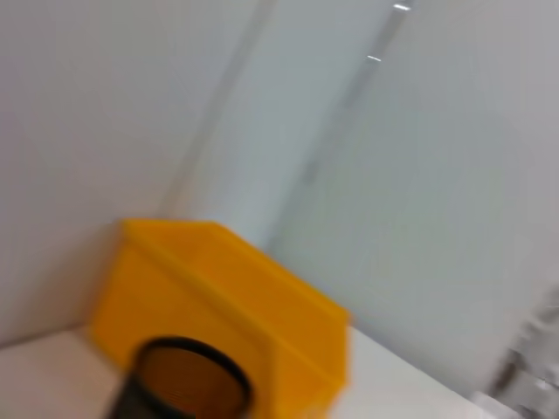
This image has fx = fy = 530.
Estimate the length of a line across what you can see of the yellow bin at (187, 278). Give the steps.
Real size ≈ 22.9 cm
Opposite edges: (111, 274), (345, 362)
Apparent size = sqrt((345 - 111)^2 + (362 - 274)^2) = 250 px
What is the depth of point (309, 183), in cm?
88.7
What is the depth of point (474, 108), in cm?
78.7
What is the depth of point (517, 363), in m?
2.24
